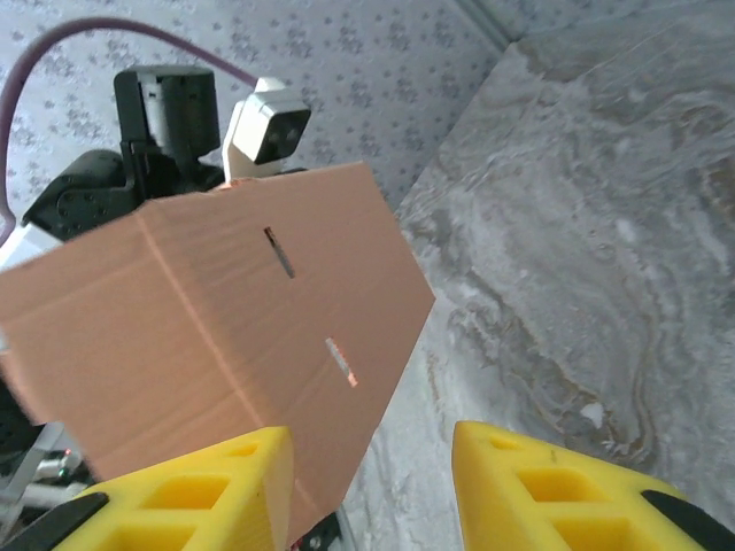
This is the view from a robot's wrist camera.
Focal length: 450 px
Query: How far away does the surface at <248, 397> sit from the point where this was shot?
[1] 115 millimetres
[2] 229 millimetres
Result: 1
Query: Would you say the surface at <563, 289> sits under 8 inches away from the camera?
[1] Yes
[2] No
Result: 2
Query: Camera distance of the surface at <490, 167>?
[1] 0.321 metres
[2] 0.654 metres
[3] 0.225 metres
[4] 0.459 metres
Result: 2
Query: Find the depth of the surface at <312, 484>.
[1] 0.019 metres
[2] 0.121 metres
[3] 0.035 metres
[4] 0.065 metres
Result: 2
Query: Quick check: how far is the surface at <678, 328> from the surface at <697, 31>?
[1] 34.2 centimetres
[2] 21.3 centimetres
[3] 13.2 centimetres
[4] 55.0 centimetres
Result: 1
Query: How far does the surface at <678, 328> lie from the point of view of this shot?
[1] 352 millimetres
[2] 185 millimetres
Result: 1
